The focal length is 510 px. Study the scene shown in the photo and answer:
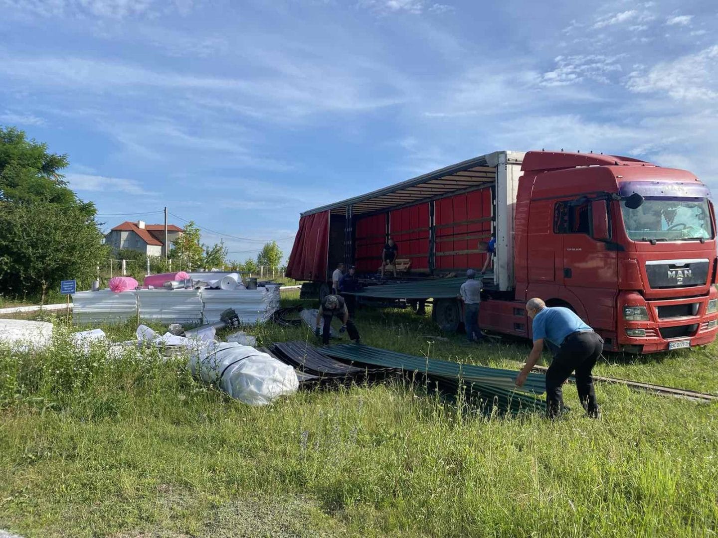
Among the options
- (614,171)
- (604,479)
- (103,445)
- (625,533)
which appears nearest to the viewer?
(625,533)

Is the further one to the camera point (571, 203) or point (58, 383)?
point (571, 203)

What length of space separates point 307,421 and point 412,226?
10101 mm

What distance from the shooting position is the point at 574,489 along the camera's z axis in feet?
10.6

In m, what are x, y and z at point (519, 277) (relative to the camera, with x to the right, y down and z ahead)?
(2.84, 0.15, 9.02)

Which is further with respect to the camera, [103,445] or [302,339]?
[302,339]

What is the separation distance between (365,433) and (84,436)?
2474mm

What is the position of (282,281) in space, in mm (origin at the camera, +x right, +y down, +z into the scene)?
(-5800, 970, 38969)

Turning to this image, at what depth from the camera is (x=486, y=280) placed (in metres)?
9.85

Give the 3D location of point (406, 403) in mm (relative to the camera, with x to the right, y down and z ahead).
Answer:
(473, 1341, 5078)

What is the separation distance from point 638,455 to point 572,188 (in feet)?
17.1

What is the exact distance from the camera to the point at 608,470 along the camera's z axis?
134 inches

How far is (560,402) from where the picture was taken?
4980 millimetres

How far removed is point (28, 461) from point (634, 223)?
7724mm

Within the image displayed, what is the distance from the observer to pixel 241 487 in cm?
362

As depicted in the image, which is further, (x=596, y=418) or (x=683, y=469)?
(x=596, y=418)

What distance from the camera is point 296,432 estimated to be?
445cm

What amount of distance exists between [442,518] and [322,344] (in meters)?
6.74

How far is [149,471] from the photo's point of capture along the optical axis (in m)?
3.85

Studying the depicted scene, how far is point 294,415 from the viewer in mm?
4906

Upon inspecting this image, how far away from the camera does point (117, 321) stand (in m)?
11.8

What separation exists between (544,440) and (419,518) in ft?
4.93

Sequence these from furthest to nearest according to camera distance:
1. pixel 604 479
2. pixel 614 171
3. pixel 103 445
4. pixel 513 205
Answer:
pixel 513 205 > pixel 614 171 > pixel 103 445 > pixel 604 479
